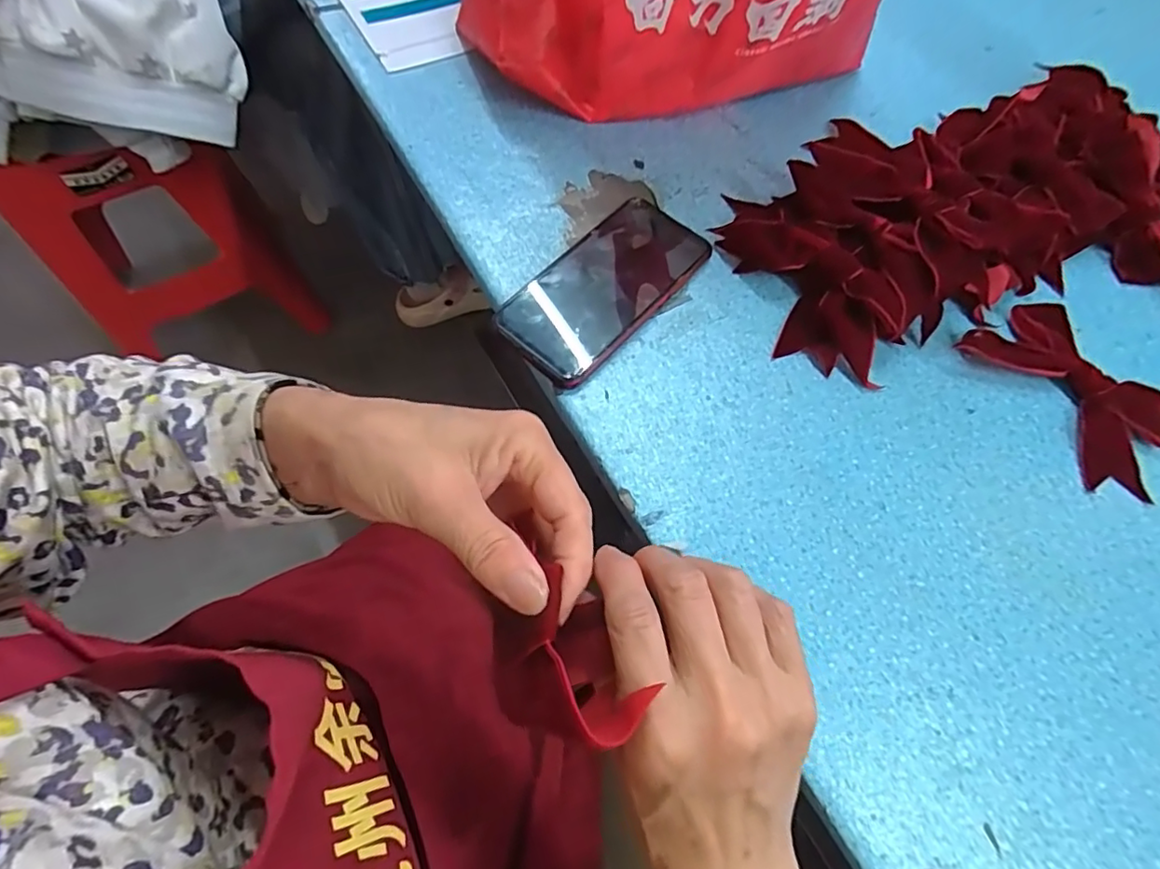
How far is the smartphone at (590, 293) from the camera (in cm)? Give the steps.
Edge pixels: (527, 359), (674, 219)
Real span parallel to the image plane ~ 14.0 cm
Apparent span = sqrt((674 - 527)**2 + (359 - 219)**2) = 203 px
Focal length ~ 570 px
Depth = focal length * real span / apparent span = 570 * 14.0 / 203 = 39.3 cm
